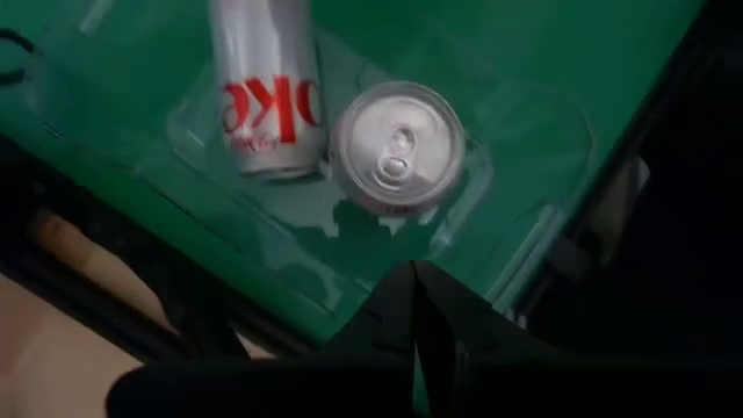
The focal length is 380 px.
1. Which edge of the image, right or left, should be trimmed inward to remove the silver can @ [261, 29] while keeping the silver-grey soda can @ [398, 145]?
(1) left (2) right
(1) left
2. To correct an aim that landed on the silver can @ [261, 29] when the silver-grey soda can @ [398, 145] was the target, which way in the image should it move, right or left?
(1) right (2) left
(1) right
